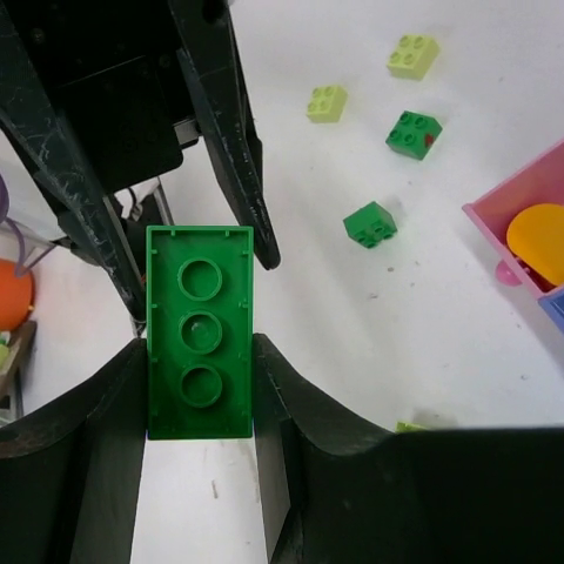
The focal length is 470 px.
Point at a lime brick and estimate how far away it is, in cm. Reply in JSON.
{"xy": [416, 53], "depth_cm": 41.1}
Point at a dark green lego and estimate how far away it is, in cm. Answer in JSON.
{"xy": [416, 132], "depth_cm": 39.0}
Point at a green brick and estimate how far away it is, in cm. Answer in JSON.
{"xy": [199, 267], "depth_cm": 13.9}
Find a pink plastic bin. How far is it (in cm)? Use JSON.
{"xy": [559, 179], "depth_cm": 28.8}
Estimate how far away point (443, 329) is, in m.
0.351
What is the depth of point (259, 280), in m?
0.504
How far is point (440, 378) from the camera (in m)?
0.343
